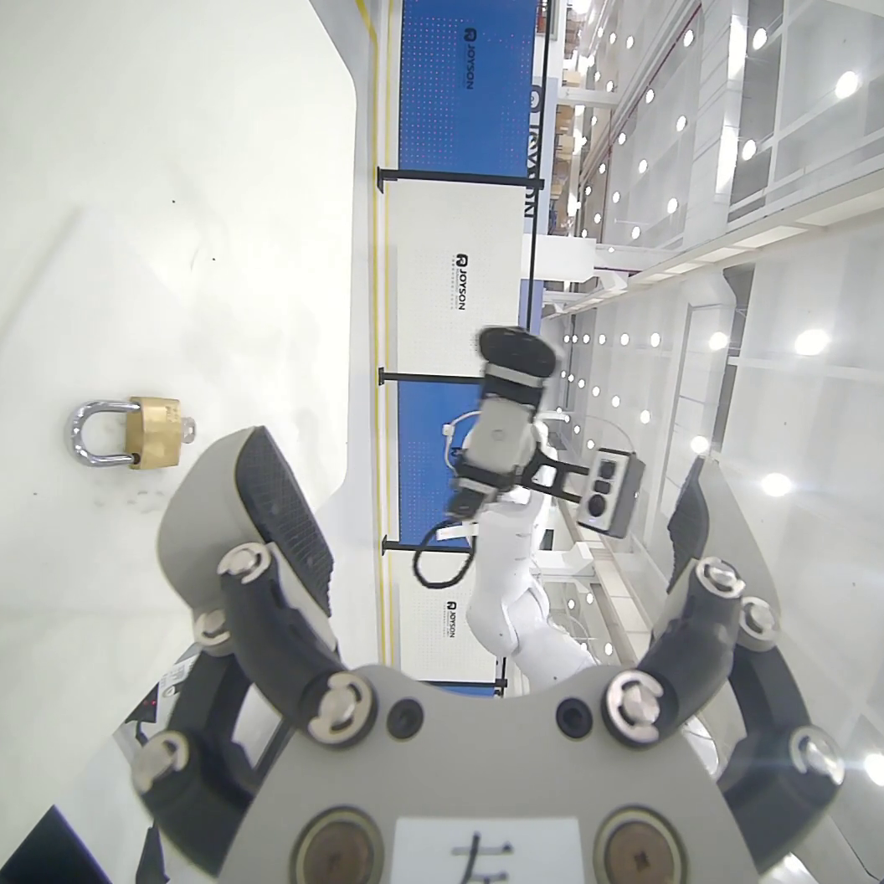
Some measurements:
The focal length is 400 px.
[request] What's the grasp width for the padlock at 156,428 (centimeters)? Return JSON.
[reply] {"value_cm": 4.5}
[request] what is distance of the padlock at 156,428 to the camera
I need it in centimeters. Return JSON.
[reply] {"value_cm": 25.5}
